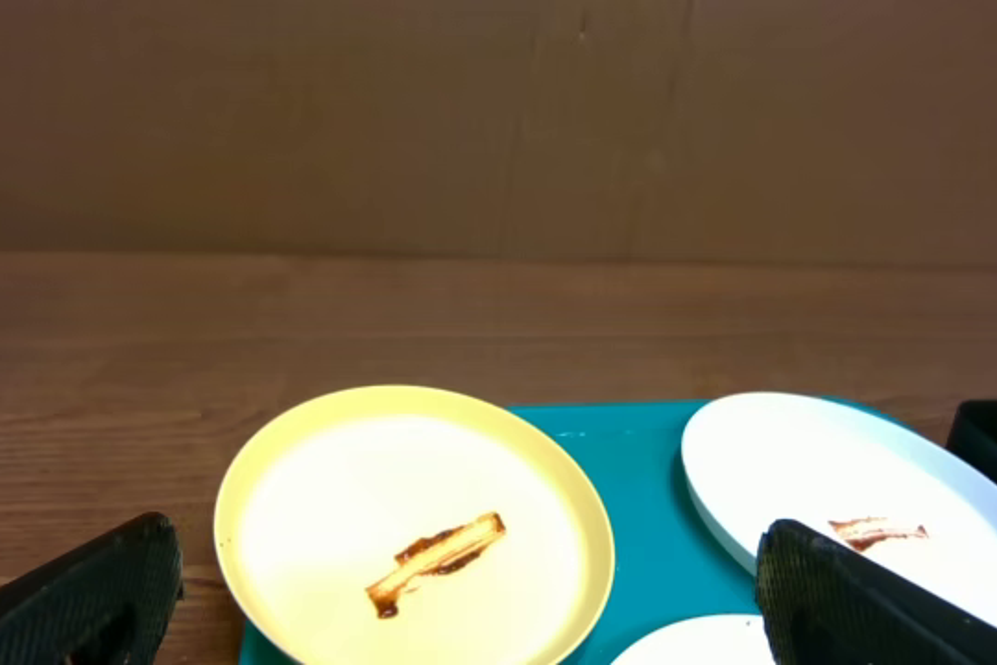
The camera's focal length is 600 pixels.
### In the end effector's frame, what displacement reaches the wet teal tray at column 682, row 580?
right by 10.5 centimetres / down by 16.6 centimetres / forward by 14.0 centimetres

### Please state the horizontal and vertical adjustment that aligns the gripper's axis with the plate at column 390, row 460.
left by 4.3 centimetres / down by 13.6 centimetres

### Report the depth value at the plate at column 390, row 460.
33.0 centimetres

